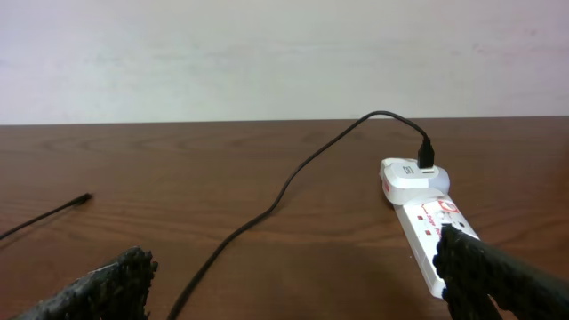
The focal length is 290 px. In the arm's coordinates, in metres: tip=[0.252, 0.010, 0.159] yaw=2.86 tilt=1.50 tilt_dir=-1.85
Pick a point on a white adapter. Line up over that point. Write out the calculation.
White adapter: at (411, 176)
Where the gripper would land: below the image
Offset right in the image ~ 0.140 m
Offset up in the image ~ 0.205 m
Image right, in the arm's axes = (cos(yaw), sin(yaw)) = (cos(2.86), sin(2.86)) = (-0.961, 0.278)
Image up, in the arm's axes = (-sin(yaw), cos(yaw)) = (-0.278, -0.961)
Move = offset right * image right + offset up * image up = 0.140 * (-0.961, 0.278) + 0.205 * (-0.278, -0.961) = (-0.192, -0.158) m
Goal = tip + move = (0.252, 0.010) + (-0.192, -0.158) = (0.060, -0.148) m
Length of the move = sqrt((-0.192)**2 + (-0.158)**2) = 0.249 m
Lined up to begin with (within 0.02 m)? 0.249 >= 0.02, so no
